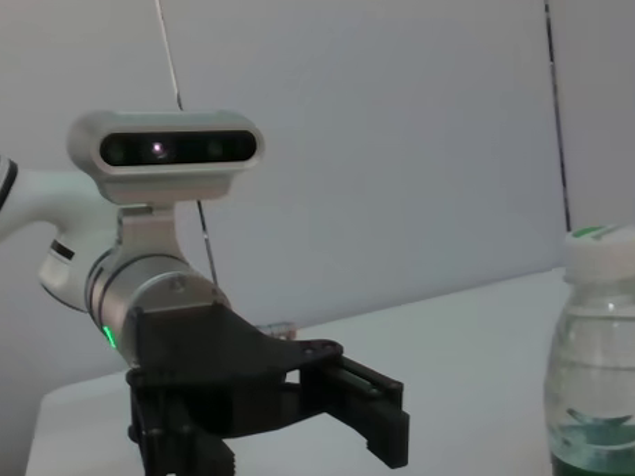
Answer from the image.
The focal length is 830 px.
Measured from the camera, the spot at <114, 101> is 819 millimeters away.
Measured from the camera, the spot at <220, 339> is 368 millimeters away.
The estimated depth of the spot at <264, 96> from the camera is 851 millimeters.
